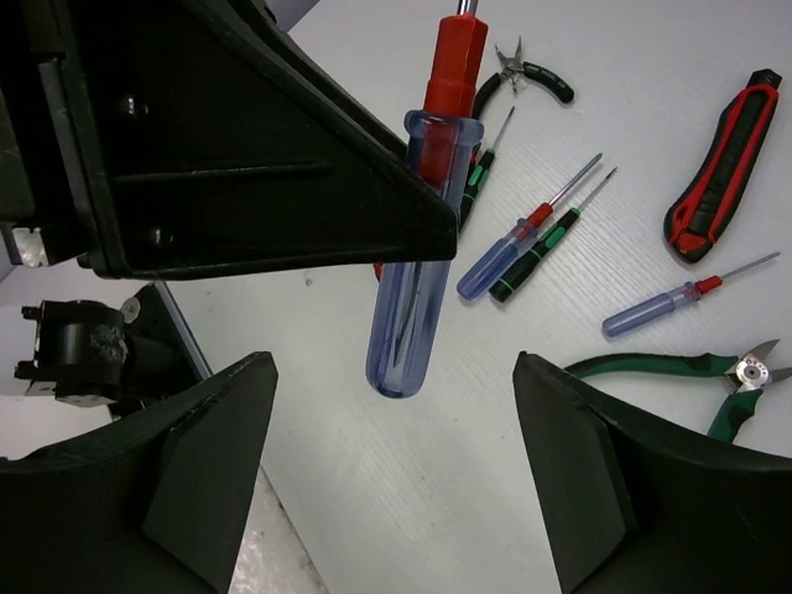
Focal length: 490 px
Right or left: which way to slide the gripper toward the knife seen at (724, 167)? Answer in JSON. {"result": "right"}
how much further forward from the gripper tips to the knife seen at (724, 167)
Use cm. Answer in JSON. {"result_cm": 22.1}
